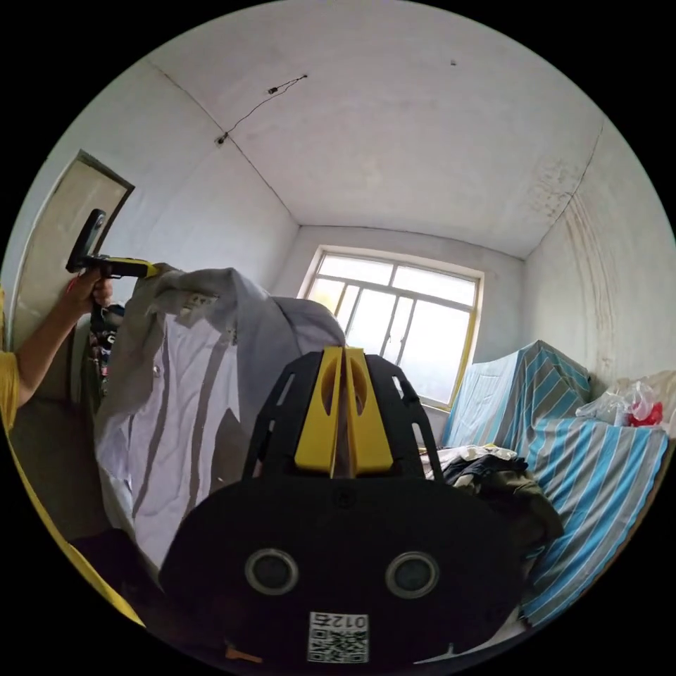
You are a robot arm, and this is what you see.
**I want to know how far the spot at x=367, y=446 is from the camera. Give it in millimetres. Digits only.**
64

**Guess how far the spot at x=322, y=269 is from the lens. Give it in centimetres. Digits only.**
310.1

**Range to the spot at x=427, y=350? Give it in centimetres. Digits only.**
237.4

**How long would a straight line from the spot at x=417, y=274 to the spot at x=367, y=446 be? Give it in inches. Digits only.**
114.5

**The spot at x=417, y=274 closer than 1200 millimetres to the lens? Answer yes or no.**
No.

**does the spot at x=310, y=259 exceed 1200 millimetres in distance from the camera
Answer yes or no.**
Yes.

